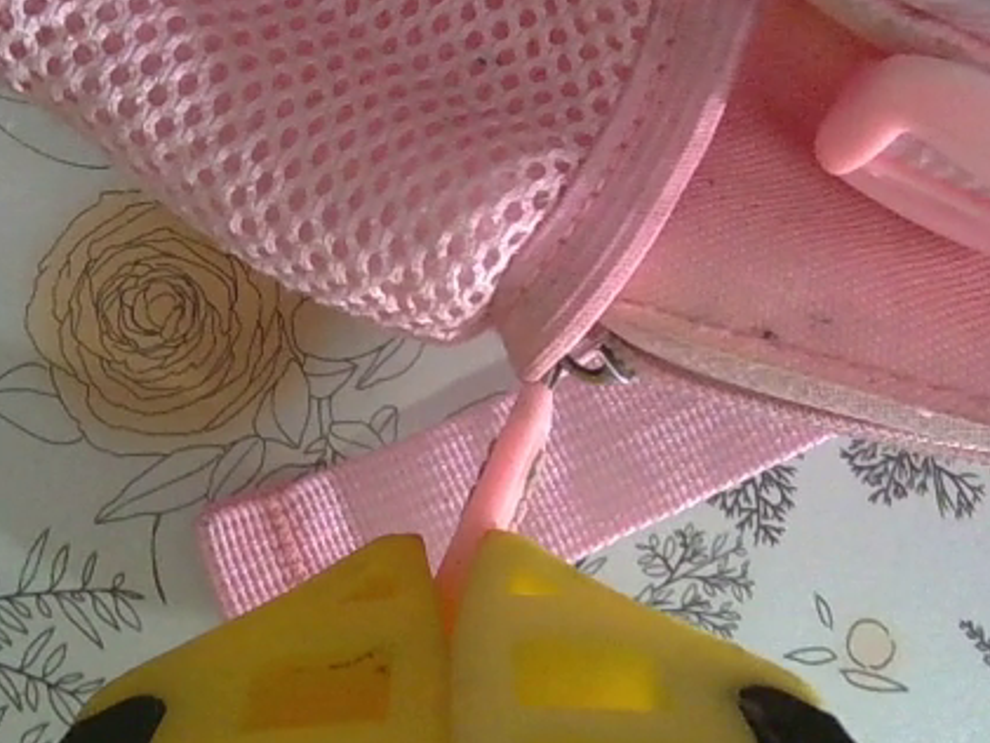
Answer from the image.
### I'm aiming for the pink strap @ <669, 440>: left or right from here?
That's right.

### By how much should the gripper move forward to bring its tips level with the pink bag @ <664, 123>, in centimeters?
About 1.9 cm, forward only.

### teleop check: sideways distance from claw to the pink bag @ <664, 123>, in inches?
It's 0.8 in to the right.

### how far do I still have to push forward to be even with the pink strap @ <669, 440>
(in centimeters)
4.3 cm more.

